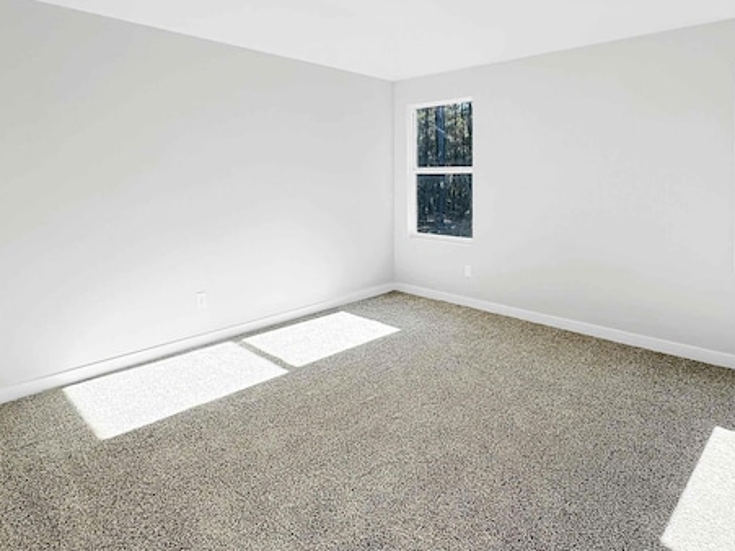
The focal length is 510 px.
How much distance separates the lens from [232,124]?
4.16m

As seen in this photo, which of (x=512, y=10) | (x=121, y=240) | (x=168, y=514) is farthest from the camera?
(x=121, y=240)

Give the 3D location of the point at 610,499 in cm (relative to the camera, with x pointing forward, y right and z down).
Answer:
(203, 100, 92)

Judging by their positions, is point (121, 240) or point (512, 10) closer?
point (512, 10)

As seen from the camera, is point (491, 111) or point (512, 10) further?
point (491, 111)

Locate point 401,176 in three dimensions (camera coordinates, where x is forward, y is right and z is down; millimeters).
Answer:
(5507, 393, -1083)

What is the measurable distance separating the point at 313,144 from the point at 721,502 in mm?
4017

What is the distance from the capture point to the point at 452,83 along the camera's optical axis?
4856 millimetres

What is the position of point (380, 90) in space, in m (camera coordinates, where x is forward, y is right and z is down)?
(5.31, 0.16, -1.96)

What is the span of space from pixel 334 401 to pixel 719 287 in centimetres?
270

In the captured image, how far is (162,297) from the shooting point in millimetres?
3946

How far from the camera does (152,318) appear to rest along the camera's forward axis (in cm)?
391

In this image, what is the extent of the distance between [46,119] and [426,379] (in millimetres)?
2820

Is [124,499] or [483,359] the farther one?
[483,359]

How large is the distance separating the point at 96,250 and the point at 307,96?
217cm

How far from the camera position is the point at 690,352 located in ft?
11.3

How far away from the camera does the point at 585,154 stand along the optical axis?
390 centimetres

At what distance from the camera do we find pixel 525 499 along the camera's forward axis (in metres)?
2.08

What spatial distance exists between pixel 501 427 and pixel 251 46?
341 centimetres

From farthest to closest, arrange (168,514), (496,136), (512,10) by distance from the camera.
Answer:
1. (496,136)
2. (512,10)
3. (168,514)

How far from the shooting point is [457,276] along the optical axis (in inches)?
200

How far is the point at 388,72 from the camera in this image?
197 inches

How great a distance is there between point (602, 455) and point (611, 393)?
75 centimetres
